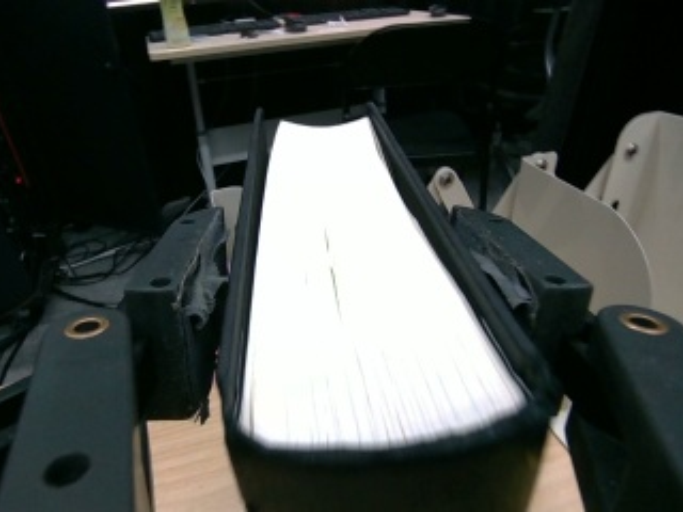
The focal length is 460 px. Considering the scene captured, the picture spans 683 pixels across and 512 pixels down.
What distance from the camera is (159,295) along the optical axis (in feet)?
0.242

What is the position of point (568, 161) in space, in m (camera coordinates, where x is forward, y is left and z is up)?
(1.340, -0.633, 0.266)

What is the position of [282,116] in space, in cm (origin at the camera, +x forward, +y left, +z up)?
(195.7, 25.1, 59.4)

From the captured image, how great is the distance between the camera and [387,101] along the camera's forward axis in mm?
2009

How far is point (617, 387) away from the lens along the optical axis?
6.5cm

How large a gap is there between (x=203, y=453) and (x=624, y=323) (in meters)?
0.274

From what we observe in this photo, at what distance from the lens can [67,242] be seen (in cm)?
176.9

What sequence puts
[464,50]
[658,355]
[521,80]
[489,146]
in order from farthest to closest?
[521,80]
[489,146]
[464,50]
[658,355]

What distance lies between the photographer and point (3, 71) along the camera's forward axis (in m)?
1.443

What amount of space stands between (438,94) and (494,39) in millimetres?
632

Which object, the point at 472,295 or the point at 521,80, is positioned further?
the point at 521,80

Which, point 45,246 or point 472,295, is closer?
point 472,295

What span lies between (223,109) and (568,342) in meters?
1.925

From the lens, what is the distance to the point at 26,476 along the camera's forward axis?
0.149ft

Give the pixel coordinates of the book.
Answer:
(368, 289)

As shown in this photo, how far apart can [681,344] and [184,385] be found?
7.6cm

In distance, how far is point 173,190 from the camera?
190.0 centimetres

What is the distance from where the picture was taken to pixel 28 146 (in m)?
1.587
